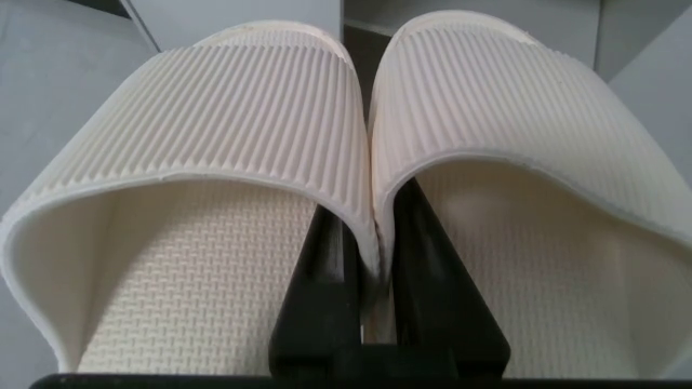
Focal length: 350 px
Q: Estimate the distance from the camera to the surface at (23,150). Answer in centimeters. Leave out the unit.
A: 78.3
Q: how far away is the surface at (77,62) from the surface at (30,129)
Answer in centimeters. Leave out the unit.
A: 19.4
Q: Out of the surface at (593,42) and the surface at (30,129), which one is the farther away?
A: surface at (30,129)
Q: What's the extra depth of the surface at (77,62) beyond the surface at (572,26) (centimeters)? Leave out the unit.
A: 44.2
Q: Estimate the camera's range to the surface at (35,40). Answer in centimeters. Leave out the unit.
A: 88.0
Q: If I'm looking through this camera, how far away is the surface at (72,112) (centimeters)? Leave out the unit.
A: 81.1
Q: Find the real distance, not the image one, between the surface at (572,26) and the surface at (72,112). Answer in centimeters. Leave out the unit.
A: 98.3
